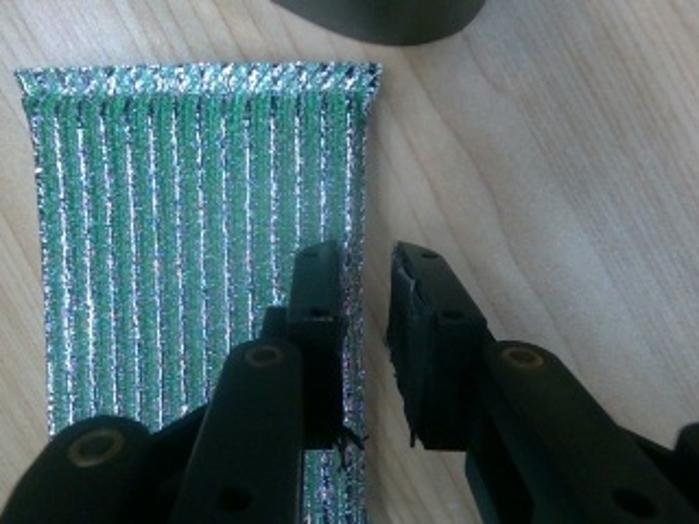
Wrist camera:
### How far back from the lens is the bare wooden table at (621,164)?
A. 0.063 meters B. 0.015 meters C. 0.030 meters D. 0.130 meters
D.

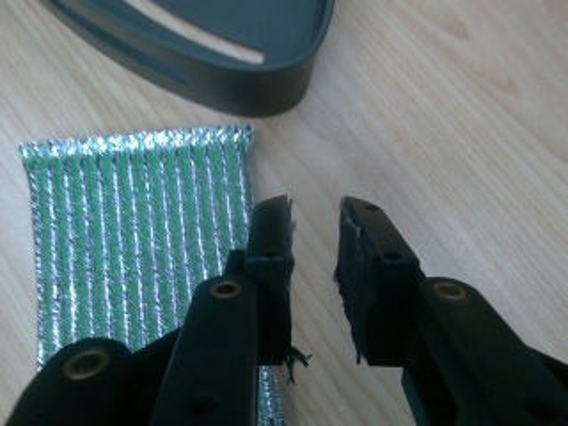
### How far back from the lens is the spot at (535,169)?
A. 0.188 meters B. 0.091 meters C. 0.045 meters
A.

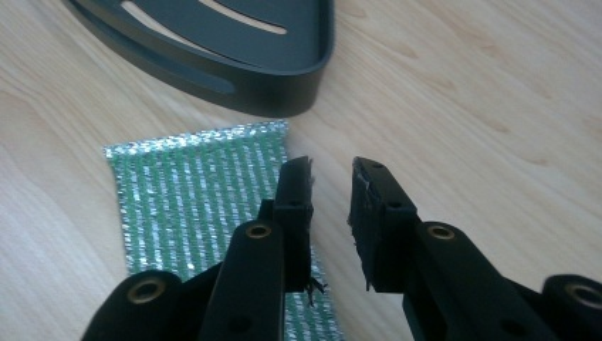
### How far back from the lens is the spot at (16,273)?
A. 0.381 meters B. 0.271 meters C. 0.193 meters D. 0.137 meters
D.

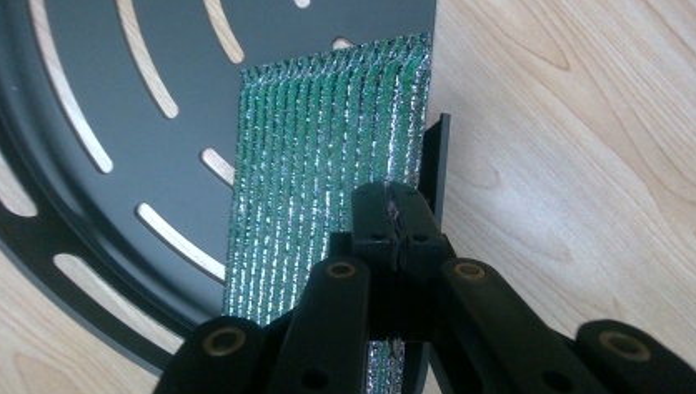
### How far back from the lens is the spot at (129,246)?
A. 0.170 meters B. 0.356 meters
A.

